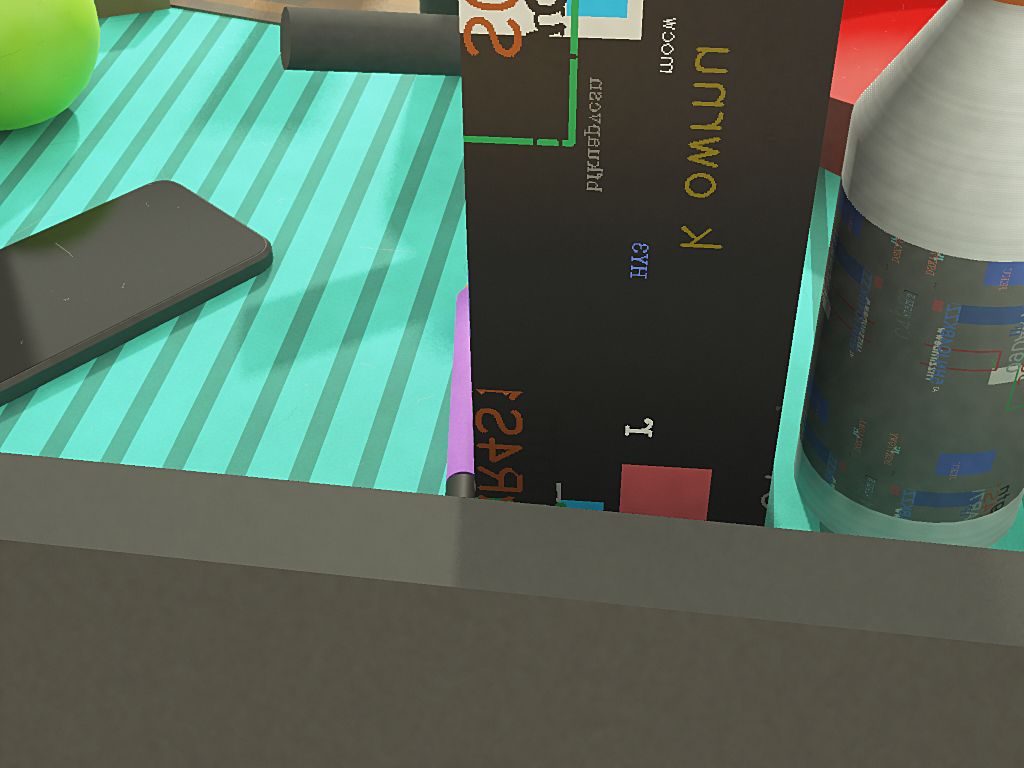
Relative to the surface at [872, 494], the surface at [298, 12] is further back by 11 cm.
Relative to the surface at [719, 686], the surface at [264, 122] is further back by 35 cm.
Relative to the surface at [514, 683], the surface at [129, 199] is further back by 28 cm.
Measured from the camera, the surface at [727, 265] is 25 cm away.
